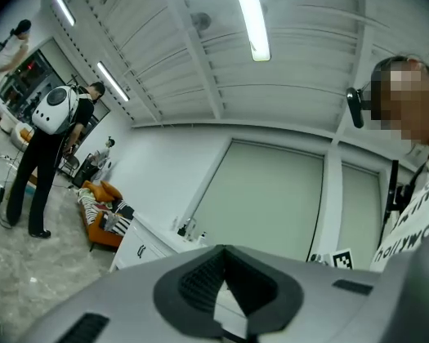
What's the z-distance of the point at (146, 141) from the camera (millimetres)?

About 3142 millimetres.

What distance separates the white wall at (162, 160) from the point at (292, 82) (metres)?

About 2.478 metres.

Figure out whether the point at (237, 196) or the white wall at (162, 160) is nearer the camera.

The point at (237, 196).

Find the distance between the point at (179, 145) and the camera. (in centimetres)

About 245.5 centimetres.

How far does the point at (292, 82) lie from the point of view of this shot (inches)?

About 49.1 inches.

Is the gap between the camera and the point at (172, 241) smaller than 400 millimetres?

No.

